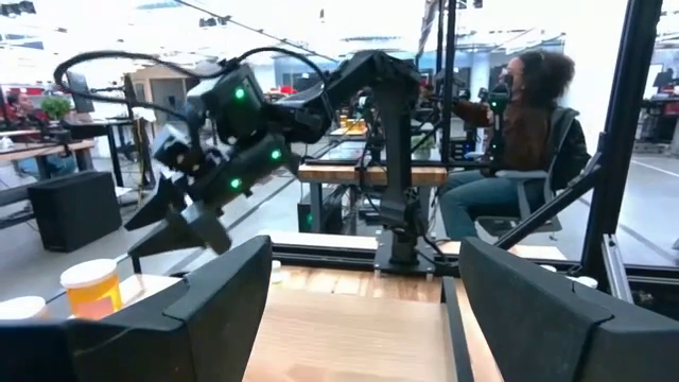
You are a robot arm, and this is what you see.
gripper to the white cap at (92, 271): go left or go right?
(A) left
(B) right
(A) left
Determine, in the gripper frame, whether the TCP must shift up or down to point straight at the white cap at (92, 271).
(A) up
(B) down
(B) down
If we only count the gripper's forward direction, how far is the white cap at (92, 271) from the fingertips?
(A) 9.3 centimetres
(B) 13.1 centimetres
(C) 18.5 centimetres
(C) 18.5 centimetres
